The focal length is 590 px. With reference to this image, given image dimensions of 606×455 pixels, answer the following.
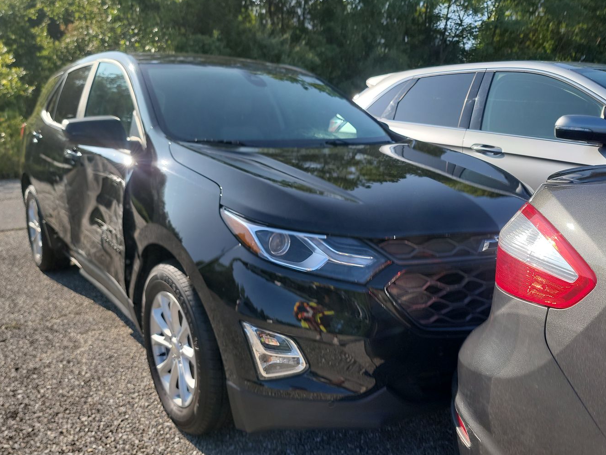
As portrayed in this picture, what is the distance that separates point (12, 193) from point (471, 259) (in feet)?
29.1

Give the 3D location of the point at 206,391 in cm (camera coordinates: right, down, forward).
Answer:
(-36, 61, 217)

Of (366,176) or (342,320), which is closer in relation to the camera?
(342,320)

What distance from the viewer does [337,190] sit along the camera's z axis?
2.17m

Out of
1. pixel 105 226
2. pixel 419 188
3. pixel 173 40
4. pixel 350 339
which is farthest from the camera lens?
pixel 173 40

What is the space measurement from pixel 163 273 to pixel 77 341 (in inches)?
52.2

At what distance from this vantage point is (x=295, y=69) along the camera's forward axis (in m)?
4.04

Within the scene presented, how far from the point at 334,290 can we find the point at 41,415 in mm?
1560

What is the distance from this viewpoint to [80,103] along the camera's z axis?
149 inches

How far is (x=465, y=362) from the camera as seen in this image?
5.28ft

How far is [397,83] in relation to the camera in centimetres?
514

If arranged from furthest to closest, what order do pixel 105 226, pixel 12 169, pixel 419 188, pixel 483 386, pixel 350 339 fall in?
pixel 12 169 > pixel 105 226 > pixel 419 188 > pixel 350 339 > pixel 483 386

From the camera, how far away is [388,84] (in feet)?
17.1

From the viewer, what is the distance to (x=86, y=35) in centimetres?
1607

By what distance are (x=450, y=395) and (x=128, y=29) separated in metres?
15.2

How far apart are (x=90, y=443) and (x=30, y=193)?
9.18 feet

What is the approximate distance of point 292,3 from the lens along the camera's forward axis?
52.4ft

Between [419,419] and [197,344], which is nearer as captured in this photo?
[197,344]

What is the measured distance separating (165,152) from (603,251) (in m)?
1.88

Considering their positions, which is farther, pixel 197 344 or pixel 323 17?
pixel 323 17

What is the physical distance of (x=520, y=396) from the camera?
135cm

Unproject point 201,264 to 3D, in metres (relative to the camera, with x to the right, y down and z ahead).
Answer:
(-0.37, 0.13, 2.12)

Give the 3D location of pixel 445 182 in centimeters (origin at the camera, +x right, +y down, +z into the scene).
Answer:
(57, -18, 238)
